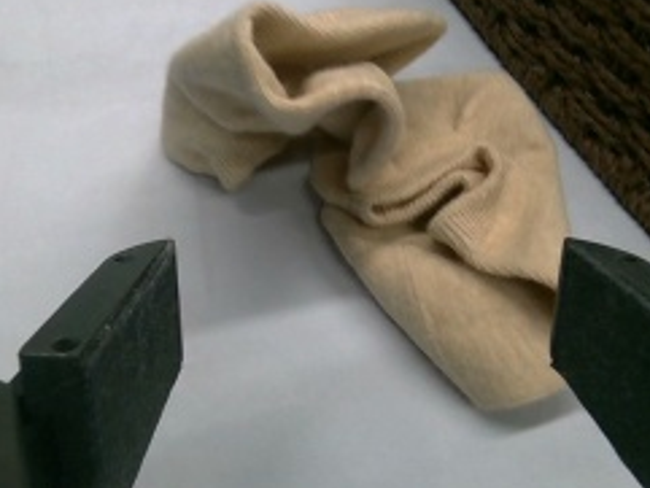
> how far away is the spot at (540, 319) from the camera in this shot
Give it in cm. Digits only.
15.1
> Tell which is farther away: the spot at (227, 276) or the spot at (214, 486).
spot at (227, 276)
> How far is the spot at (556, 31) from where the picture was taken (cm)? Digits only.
20.6
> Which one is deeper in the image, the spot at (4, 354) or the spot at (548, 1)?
spot at (548, 1)
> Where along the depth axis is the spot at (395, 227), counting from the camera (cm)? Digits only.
17.2
